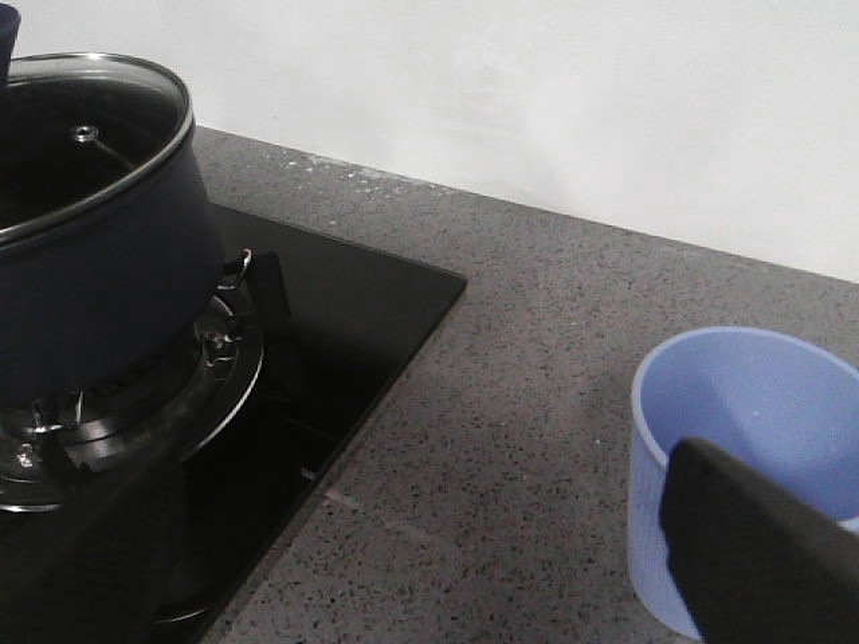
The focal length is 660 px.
Input: In the camera's view, which direction should the gripper travel to get farther from the pale blue ribbed cup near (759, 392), left or right?
Output: left
Input: To set a cup down as far from the pale blue ribbed cup as possible, which side of the image should it go on, left or right?
Output: left
